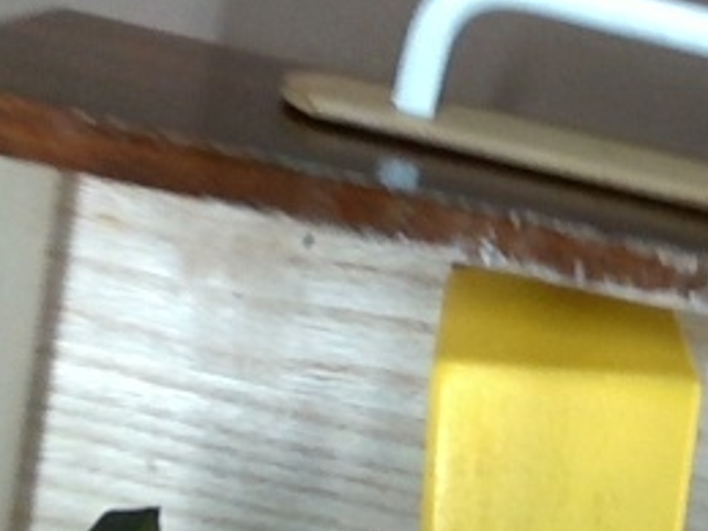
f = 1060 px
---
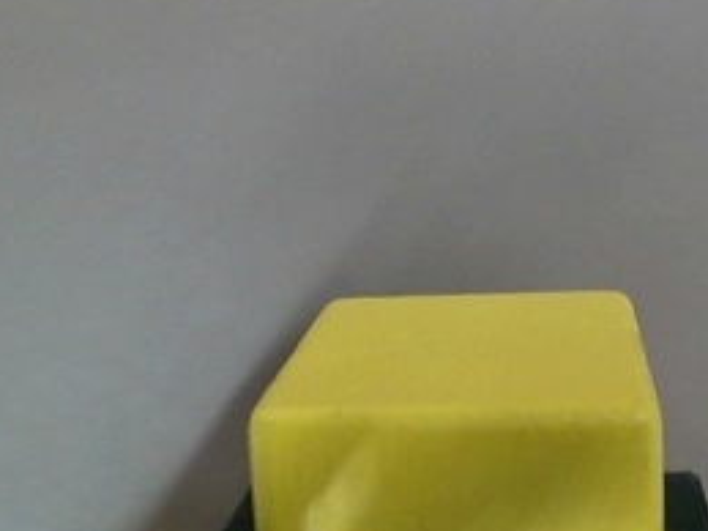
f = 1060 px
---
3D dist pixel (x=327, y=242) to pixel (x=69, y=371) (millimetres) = 124
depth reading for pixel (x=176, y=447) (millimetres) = 487
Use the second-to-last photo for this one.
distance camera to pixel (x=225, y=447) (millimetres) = 257
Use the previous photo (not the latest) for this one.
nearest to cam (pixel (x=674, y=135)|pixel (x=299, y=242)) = pixel (x=299, y=242)
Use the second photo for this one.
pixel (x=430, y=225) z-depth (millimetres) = 442
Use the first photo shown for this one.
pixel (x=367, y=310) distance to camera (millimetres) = 241
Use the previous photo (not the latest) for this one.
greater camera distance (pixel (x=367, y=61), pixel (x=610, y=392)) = pixel (x=367, y=61)
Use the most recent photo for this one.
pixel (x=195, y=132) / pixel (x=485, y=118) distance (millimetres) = 118
